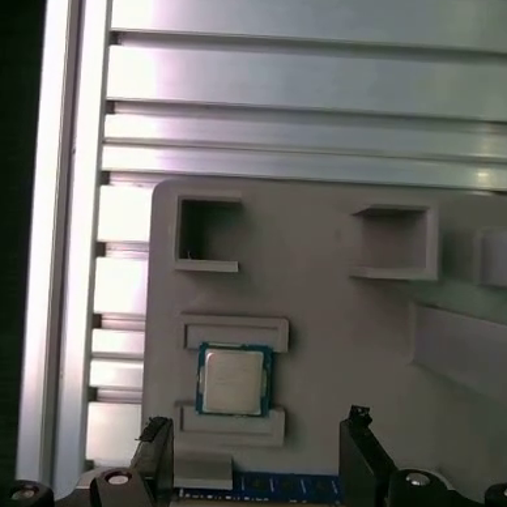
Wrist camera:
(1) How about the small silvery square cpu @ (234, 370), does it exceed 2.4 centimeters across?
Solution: yep
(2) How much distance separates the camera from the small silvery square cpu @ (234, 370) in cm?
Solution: 26.4 centimeters
